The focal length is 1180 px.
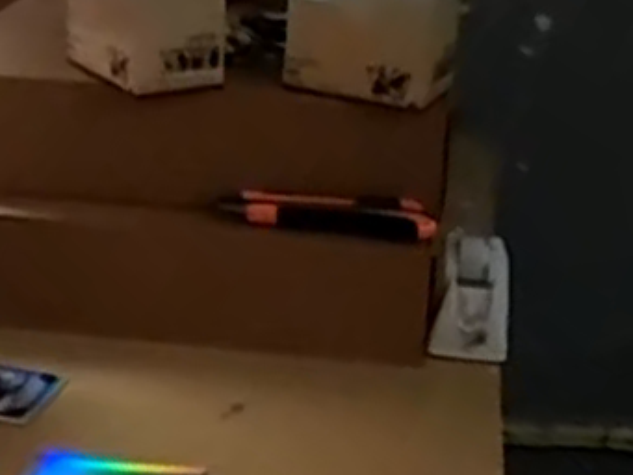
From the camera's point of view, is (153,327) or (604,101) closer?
(153,327)

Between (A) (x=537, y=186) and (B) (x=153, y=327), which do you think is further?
(A) (x=537, y=186)

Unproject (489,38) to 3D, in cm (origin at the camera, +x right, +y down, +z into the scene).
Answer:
(19.4, -22.5, 131.8)

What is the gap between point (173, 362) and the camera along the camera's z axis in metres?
0.767

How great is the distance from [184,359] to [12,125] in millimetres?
207

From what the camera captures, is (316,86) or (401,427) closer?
(401,427)

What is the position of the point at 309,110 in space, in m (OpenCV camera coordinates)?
(-0.005, -0.085, 0.787)

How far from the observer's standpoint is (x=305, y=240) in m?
0.771

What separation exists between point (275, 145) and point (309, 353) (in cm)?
14.3

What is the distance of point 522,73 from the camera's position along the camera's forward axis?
130.1 cm

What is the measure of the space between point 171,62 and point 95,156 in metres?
0.107

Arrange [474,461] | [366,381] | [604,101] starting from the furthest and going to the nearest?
[604,101] > [366,381] > [474,461]

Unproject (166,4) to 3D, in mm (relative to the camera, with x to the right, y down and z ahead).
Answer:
(-98, -153, 782)

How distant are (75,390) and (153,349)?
0.192ft

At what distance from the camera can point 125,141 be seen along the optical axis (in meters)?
0.830

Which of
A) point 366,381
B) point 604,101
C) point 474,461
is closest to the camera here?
point 474,461

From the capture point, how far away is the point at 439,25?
30.97 inches

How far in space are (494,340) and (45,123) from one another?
34.3cm

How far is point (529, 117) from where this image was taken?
1335mm

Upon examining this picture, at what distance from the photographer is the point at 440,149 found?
0.778 meters

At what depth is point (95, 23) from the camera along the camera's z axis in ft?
2.641

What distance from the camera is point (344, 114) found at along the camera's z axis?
30.83 inches

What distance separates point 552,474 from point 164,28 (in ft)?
3.335
